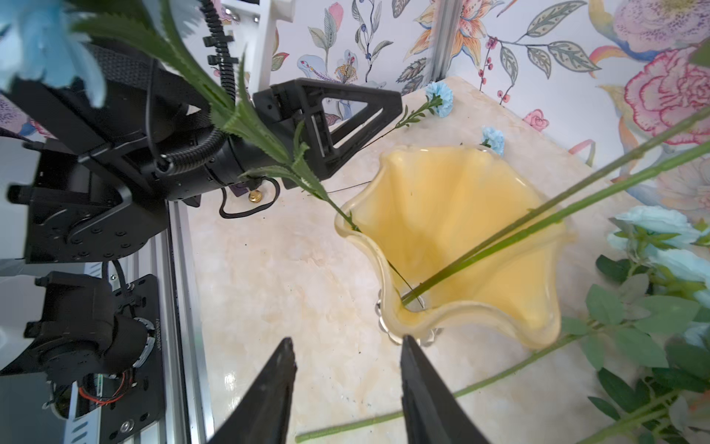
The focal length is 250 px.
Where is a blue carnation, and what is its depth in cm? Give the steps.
Pixel: (437, 88)
Endpoints: (432, 82), (449, 112)
Size in the image = sqrt((449 - 432)^2 + (112 - 82)^2) = 34 px
Actual size: about 7.0 cm
Depth = focal length * actual size / size in the image = 250 * 7.0 / 34 = 51.5 cm
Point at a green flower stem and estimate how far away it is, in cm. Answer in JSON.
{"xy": [511, 239], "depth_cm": 18.0}
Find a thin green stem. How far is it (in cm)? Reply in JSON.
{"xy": [474, 255], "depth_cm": 21.2}
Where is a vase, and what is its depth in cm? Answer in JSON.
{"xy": [442, 196], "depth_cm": 21.9}
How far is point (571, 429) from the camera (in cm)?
27.2
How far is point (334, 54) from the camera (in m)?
0.528
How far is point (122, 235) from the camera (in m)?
0.180
